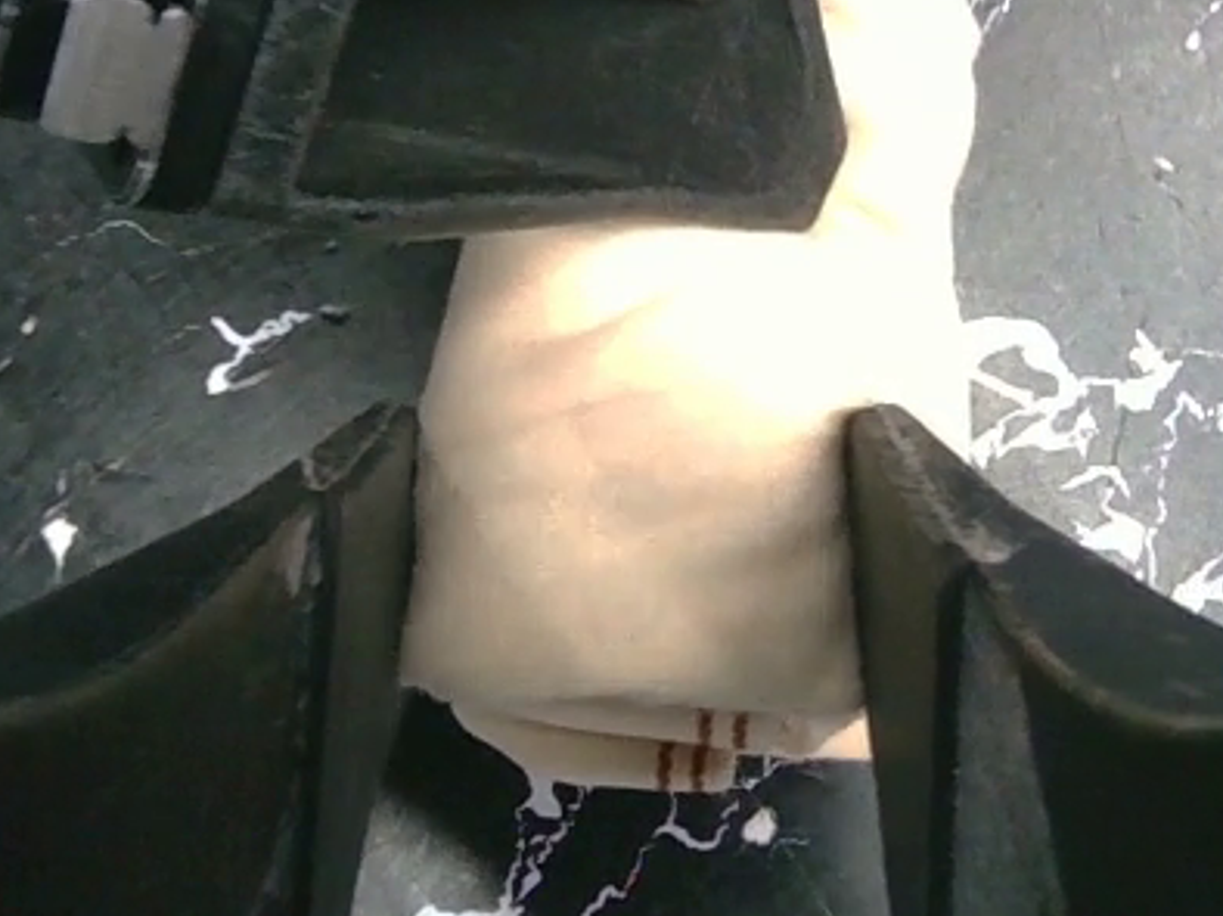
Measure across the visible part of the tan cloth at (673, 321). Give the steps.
Physical size ≈ 5.9 cm
Edge pixels: (460, 264), (966, 401)
Size in the image = √((966 - 460)² + (401 - 264)²) = 524 px
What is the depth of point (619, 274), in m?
0.138
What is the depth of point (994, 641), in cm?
8.5
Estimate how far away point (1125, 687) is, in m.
0.068
